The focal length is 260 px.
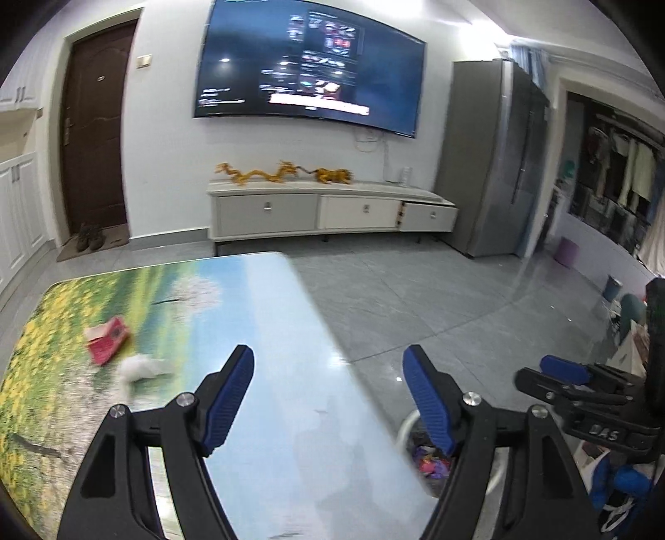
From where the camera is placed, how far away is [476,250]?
184.3cm

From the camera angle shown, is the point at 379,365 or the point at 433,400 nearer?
the point at 433,400

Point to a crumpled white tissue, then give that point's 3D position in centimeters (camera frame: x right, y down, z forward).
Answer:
(139,369), at (-21.1, 9.9, 21.3)

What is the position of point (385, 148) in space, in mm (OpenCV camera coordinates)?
(423, -995, 1705)

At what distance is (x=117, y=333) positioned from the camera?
0.823 ft

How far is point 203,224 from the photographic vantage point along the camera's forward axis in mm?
1507

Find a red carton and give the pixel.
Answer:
(107, 339)

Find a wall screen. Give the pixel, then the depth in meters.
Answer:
[312,62], 1.120 meters

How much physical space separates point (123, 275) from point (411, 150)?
2.058m

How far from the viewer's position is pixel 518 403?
715 millimetres

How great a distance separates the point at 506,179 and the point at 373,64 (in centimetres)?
132.6

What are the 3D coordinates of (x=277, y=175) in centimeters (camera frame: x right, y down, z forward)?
(-31.1, -63.1, 143.1)

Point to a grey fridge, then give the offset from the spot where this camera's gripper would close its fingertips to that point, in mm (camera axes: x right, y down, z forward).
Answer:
[495,154], offset (1231, -969, 1296)

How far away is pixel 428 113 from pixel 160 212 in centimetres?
214.1

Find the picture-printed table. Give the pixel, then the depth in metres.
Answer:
(270, 374), 0.275 metres

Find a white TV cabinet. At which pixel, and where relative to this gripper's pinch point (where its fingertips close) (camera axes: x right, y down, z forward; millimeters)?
(328, 212), offset (-2, -447, 1385)

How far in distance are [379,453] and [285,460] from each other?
9.1 cm

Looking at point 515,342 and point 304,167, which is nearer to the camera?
point 515,342

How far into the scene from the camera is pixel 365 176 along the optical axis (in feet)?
5.825

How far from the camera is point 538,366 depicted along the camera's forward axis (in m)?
0.884

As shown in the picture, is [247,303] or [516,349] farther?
[516,349]

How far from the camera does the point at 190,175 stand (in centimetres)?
130.0

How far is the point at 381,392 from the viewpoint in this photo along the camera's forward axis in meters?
0.776
